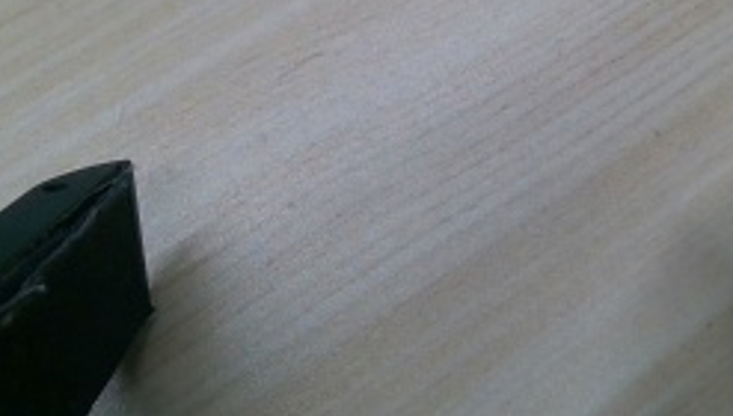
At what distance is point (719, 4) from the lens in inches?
4.55

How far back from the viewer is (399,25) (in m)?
0.118

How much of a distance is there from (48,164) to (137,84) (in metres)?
0.020

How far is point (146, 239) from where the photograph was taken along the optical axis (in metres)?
0.105

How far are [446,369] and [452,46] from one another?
57mm

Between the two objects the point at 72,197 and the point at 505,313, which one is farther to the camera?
the point at 505,313

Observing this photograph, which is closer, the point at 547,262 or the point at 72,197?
the point at 72,197

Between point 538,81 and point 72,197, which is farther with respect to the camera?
point 538,81

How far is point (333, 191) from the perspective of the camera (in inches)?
4.19

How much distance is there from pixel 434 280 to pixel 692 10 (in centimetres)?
7.2

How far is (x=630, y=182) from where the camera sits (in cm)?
10.4

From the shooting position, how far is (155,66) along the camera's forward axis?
4.61 inches

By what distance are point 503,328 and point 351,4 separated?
0.065 metres

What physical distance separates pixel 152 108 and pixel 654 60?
90mm

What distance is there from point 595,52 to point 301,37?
54mm

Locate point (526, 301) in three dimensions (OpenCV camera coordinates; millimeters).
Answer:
(24, 14, 98)

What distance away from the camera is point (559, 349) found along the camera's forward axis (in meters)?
0.096

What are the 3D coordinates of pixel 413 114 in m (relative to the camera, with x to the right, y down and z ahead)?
(0.008, -0.016, 0.111)

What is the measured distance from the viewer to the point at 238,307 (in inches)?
3.96

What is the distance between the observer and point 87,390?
7.7 cm

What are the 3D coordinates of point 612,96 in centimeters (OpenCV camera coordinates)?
(4.3, -2.0, 11.0)
